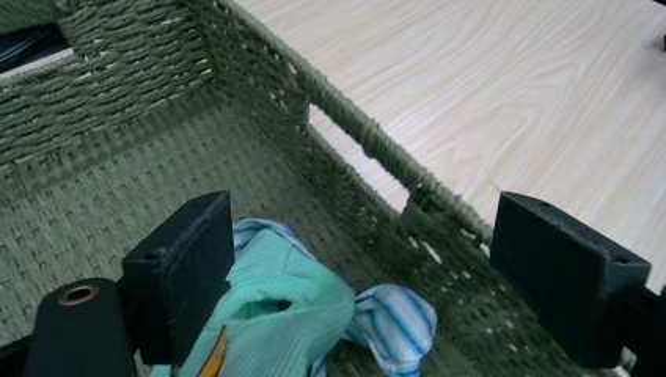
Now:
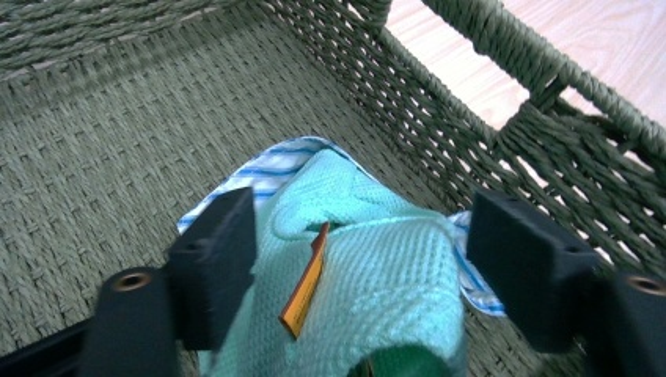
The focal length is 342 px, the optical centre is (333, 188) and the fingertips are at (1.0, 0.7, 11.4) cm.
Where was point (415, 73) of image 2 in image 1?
[334, 163]
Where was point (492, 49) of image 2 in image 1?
[376, 157]
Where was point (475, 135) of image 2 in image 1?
[385, 217]
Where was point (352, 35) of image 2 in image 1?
[287, 125]
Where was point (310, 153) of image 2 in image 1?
[254, 231]
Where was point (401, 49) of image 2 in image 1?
[322, 142]
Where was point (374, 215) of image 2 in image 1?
[304, 290]
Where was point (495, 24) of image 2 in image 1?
[373, 140]
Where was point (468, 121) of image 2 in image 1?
[377, 206]
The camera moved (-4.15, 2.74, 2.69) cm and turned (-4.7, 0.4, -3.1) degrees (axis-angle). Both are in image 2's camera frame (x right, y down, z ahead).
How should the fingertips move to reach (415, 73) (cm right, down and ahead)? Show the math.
Match in image 1: (334, 163)
Lens distortion: small
Without the rotation = (334, 163) rotated by (4.7, -0.4, 3.1) degrees = (334, 135)
Shift in x = 334 - 415 = -81 px
Pixels from centre = 334 - 333 = 1 px
Depth = (focal length × move right - pixels from centre × move ahead) / shift = (342 × (-4.15) - 1 × 2.69) / (-81) = (-1419.3 - 2.69) / (-81) = -1421.99 / (-81) = 17.6 cm
Right of the camera = (x - centre x) × depth / focal length = (415 - 333) × 17.6 / 342 = 4.2 cm
Down from the camera = (y - centre y) × depth / focal length = (73 - 188) × 17.6 / 342 = -5.9 cm
From the fingertips = (right, down, depth) - fingertips = (4.2, -5.9, 17.6) - (1.0, 0.7, 11.4) = (3.2, -6.6, 6.2) cm
Between the fingers? no
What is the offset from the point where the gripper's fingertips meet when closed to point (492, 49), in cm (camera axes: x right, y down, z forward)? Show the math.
Match in image 1: (376, 157)
Lens distortion: small
Without the rotation = (376, 157) rotated by (4.7, -0.4, 3.1) degrees = (376, 131)
Shift in x = 376 - 492 = -116 px
Pixels from centre = 376 - 333 = 43 px
Depth = (focal length × move right - pixels from centre × move ahead) / shift = (342 × (-4.15) - 43 × 2.69) / (-116) = (-1419.3 - 115.67) / (-116) = -1534.97 / (-116) = 13.2 cm
Right of the camera = (x - centre x) × depth / focal length = (492 - 333) × 13.2 / 342 = 6.1 cm
Down from the camera = (y - centre y) × depth / focal length = (49 - 188) × 13.2 / 342 = -5.4 cm
From the fingertips = (right, down, depth) - fingertips = (6.1, -5.4, 13.2) - (1.0, 0.7, 11.4) = (5.1, -6.1, 1.8) cm
Between the fingers? no
